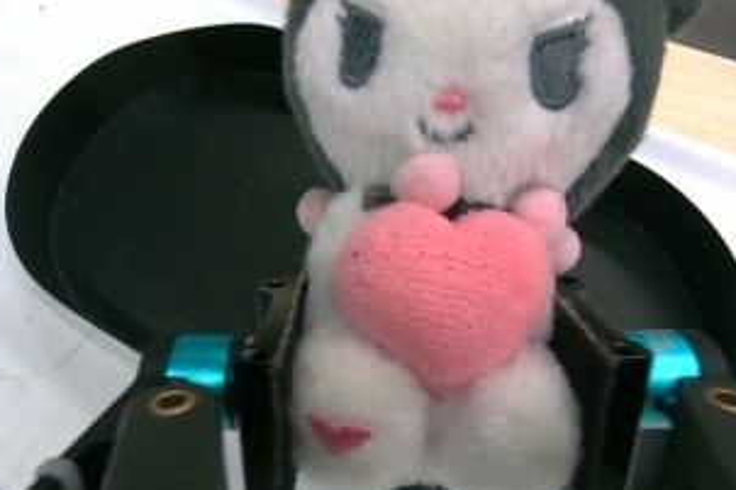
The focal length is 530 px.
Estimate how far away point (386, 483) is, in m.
0.072
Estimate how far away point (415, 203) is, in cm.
6.7
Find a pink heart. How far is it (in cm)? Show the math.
Pixel: (442, 281)
Edge pixels: (381, 345), (512, 214)
Size in pixels = sqrt((512 - 381)**2 + (345 - 214)**2) = 185 px
True size ~ 2.2 cm
Distance from the camera = focal length * true size / size in pixels = 530 * 2.2 / 185 = 6.3 cm
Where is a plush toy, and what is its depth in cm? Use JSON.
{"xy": [469, 101], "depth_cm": 6.3}
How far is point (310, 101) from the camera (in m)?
0.071
